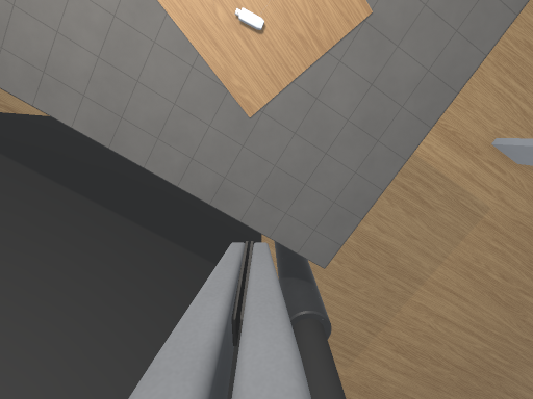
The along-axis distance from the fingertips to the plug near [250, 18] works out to 29.4 centimeters.
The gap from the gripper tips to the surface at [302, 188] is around 30.8 centimeters.
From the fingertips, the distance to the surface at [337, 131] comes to 32.5 centimeters.
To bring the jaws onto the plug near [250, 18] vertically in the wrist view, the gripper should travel 18.6 centimeters up.
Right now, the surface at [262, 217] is 31.1 centimeters from the gripper tips.
